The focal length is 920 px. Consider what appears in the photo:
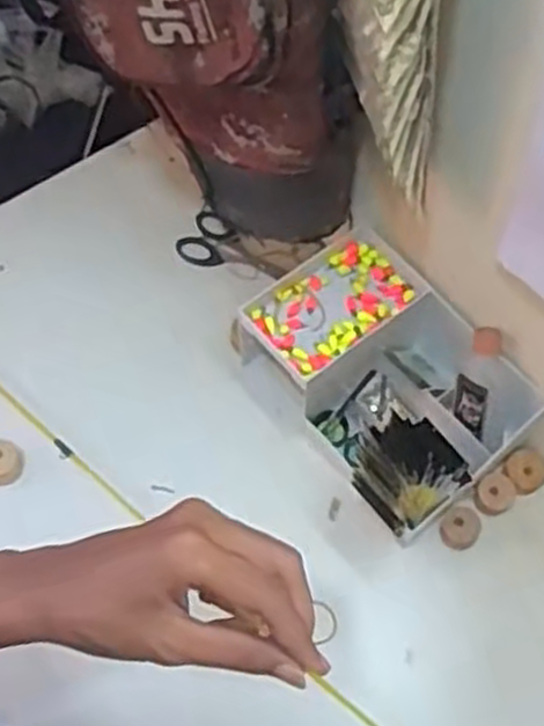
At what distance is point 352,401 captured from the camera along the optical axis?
79.2cm

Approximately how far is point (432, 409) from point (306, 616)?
38.3 cm

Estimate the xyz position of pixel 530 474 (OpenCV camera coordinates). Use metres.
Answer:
(0.223, 0.096, 0.777)

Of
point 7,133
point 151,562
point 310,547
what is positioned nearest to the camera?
point 151,562

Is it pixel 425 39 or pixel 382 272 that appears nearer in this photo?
pixel 425 39

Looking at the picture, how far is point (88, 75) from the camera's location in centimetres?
95.1

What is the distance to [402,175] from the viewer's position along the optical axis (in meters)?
0.627

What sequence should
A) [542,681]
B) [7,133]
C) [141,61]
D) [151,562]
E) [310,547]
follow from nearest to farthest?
[151,562] → [141,61] → [542,681] → [310,547] → [7,133]

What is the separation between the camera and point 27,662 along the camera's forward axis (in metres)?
0.743

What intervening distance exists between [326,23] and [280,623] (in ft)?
1.337

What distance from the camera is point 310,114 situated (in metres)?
0.663

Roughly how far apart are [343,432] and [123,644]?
16.36 inches

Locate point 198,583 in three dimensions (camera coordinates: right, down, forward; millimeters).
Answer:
(-32, 97, 405)

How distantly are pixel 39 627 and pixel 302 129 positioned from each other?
0.408 meters

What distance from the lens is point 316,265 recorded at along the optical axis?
79.9 cm

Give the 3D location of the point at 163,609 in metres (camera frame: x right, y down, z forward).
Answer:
(-0.048, 0.110, 0.409)

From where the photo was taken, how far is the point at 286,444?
0.808m

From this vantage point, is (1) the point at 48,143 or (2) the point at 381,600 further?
(1) the point at 48,143

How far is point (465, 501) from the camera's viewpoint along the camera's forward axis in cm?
77.6

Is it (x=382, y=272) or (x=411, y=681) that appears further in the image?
(x=382, y=272)

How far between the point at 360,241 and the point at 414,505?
239 mm

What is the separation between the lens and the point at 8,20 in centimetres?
99.9

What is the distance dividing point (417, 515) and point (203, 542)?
14.22 inches
